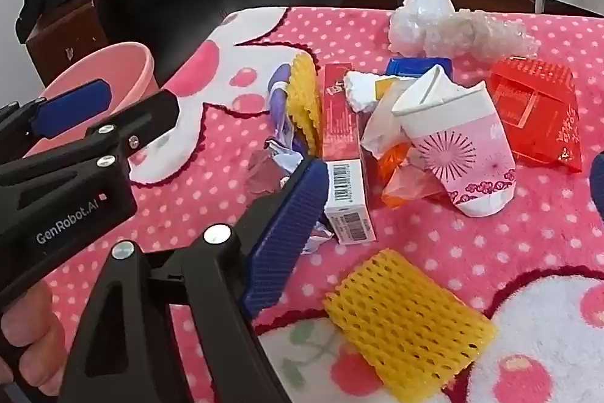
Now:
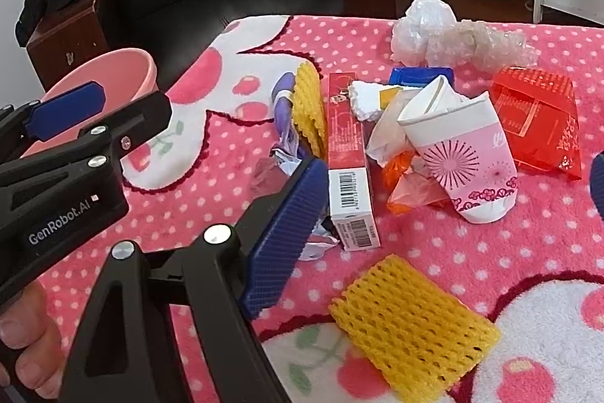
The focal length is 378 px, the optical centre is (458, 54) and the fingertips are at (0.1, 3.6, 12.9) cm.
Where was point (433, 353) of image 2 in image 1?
[428, 349]
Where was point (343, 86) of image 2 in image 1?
[339, 77]
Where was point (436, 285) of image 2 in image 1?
[432, 280]
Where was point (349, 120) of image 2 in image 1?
[344, 111]
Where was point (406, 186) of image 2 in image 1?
[401, 178]
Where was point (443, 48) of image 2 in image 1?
[441, 38]
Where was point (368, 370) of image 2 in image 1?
[361, 367]
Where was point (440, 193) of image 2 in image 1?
[436, 186]
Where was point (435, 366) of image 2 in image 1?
[429, 363]
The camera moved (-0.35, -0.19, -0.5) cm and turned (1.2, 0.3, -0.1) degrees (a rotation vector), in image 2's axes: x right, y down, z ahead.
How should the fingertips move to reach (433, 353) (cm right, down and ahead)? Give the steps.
Same point in image 1: (428, 349)
Lens distortion: too large to triangulate
Depth ≈ 14.0 cm
Right of the camera ≈ -1.2 cm
Down from the camera ≈ 14.5 cm
Offset = (right, down, depth) − fingertips = (-1.2, 14.5, 14.0) − (0.1, 3.6, 12.9) = (-1.3, 10.9, 1.1) cm
Is that point where the fingertips would close? no
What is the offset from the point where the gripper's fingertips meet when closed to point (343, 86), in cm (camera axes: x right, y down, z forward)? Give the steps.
Same point in image 1: (339, 77)
Lens distortion: small
With the camera's turn undone = (339, 77) rotated by (-1.2, -0.3, 0.1) degrees = (337, 85)
Shift in x = 337 − 343 = -6 px, too small to triangulate
Depth ≈ 27.9 cm
Right of the camera ≈ -8.8 cm
Down from the camera ≈ 2.5 cm
Offset = (right, down, depth) − fingertips = (-8.8, 2.5, 27.9) − (0.1, 3.6, 12.9) = (-8.9, -1.1, 15.0) cm
Is that point where the fingertips would close? no
